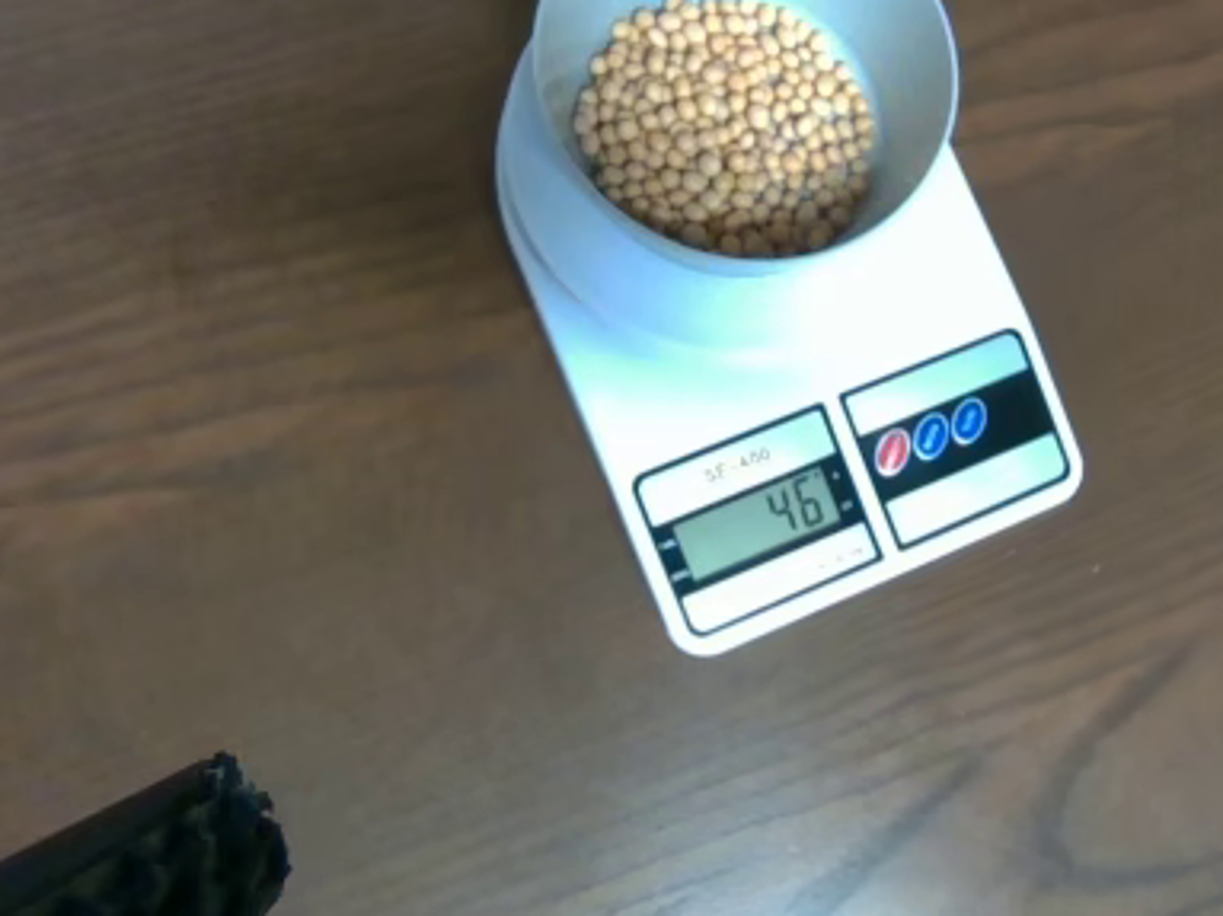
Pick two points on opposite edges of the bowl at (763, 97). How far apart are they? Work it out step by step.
Physical size ≈ 11.8 cm
Edge pixels: (532, 50), (948, 136)
Apparent size = √((948 - 532)² + (136 - 50)²) = 425 px
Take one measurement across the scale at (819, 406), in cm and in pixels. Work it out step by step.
Physical size ≈ 15.1 cm
Edge pixels: (567, 377), (979, 212)
Apparent size = √((979 - 567)² + (377 - 212)²) = 444 px
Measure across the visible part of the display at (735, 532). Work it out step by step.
Physical size ≈ 5.1 cm
Edge pixels: (685, 554), (829, 493)
Apparent size = √((829 - 685)² + (554 - 493)²) = 156 px
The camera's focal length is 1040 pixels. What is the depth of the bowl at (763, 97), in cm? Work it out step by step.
Distance = focal length × physical size / apparent size = 1040 × 11.8 / 425 = 28.9 cm
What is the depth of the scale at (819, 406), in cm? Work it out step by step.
Distance = focal length × physical size / apparent size = 1040 × 15.1 / 444 = 35.4 cm
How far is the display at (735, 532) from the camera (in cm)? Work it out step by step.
Distance = focal length × physical size / apparent size = 1040 × 5.1 / 156 = 34.0 cm
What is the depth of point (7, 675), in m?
0.311
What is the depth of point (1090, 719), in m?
0.361
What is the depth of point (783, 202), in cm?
32.0
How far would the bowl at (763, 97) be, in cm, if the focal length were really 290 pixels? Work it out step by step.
Distance = focal length × physical size / apparent size = 290 × 11.8 / 425 = 8.1 cm
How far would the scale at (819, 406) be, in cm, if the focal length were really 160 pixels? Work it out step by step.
Distance = focal length × physical size / apparent size = 160 × 15.1 / 444 = 5.4 cm
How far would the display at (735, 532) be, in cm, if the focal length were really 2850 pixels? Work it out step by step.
Distance = focal length × physical size / apparent size = 2850 × 5.1 / 156 = 93.2 cm
